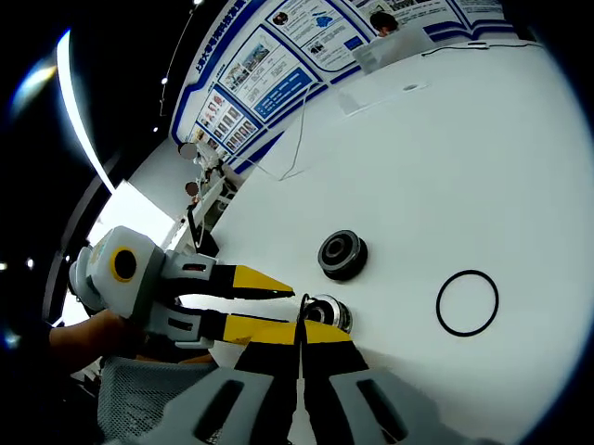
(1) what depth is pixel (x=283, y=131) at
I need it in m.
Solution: 2.605 metres
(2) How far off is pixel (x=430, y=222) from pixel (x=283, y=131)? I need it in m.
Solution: 2.878 metres
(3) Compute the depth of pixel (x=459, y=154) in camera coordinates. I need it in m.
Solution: 0.141 metres
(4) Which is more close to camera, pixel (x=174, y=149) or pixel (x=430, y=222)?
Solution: Pixel (x=430, y=222)
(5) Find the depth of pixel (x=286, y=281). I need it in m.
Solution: 0.215 metres
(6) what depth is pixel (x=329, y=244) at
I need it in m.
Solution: 0.175 metres
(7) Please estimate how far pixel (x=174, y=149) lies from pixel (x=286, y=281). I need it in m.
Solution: 4.763 metres
